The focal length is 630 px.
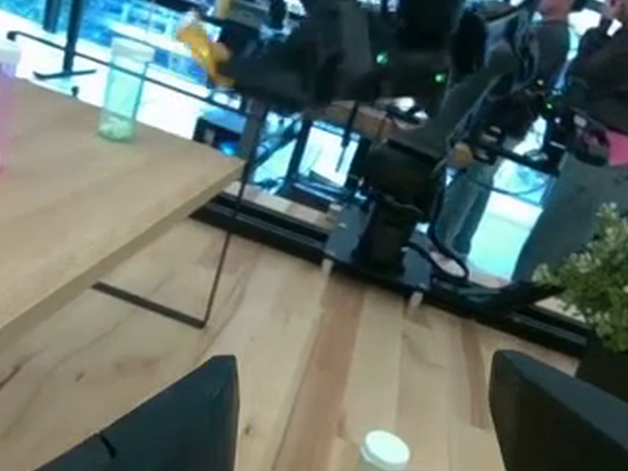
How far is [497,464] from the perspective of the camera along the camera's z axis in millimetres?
479

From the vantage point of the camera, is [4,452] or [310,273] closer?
[4,452]

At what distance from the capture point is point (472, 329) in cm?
70.4

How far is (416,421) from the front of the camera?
0.497 m

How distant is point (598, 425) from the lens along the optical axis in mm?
75

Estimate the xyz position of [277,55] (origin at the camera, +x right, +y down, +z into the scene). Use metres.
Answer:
(-0.029, -0.141, 0.501)

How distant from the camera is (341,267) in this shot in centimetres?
72.0

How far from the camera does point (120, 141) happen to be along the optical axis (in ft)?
1.368

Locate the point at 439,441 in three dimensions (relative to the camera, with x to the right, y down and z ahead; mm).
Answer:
(98, 161, 481)

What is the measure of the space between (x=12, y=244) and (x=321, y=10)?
331 mm

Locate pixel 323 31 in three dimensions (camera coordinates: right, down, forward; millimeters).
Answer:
(7, -155, 486)

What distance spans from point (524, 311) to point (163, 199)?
1.716 feet

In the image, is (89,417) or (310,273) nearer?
(89,417)

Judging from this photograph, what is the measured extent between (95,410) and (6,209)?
168 mm

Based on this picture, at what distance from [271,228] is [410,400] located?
0.293m

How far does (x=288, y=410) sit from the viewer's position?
456mm

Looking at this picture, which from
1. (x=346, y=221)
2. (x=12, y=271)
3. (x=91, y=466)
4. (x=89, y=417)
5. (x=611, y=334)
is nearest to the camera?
(x=91, y=466)

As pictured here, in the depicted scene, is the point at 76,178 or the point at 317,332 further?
the point at 317,332

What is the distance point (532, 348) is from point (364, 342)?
0.770 feet

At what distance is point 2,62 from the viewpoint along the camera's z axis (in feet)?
0.950

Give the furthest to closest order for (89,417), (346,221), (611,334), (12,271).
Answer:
1. (346,221)
2. (611,334)
3. (89,417)
4. (12,271)

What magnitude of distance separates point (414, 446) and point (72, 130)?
0.331 m

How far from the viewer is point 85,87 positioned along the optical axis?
3.903 meters
